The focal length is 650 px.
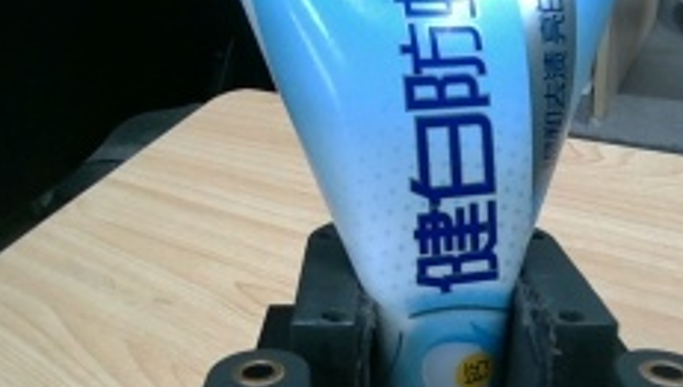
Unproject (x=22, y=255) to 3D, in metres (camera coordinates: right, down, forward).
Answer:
(-0.191, 0.038, 0.391)

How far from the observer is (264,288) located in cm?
32.7

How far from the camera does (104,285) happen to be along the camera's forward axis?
1.163 feet

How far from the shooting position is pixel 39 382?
304 millimetres

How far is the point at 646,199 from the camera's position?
1.068ft

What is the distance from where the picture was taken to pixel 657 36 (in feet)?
5.787

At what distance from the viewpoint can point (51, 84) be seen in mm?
1473

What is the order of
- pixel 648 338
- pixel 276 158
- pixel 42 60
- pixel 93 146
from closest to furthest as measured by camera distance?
1. pixel 648 338
2. pixel 276 158
3. pixel 42 60
4. pixel 93 146

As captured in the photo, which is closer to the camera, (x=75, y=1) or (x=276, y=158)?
(x=276, y=158)

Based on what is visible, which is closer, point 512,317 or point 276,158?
point 512,317

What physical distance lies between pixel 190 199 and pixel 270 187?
5.2 centimetres

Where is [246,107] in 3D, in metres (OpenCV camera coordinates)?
(-0.071, -0.065, 0.497)

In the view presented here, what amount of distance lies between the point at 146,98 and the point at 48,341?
1.466 m

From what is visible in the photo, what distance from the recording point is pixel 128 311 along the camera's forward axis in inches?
13.10

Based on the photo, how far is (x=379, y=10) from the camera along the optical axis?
0.248ft

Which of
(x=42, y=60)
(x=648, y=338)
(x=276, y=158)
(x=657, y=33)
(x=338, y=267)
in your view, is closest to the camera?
(x=338, y=267)

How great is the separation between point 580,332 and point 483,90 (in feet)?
0.099

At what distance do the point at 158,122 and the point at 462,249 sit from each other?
1.763 metres

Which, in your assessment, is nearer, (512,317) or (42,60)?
(512,317)

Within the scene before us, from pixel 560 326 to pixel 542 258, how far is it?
0.062ft

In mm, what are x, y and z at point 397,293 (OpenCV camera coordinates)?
(7, 13, 81)

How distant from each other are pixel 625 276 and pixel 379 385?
0.770ft

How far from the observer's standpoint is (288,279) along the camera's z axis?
32.9cm
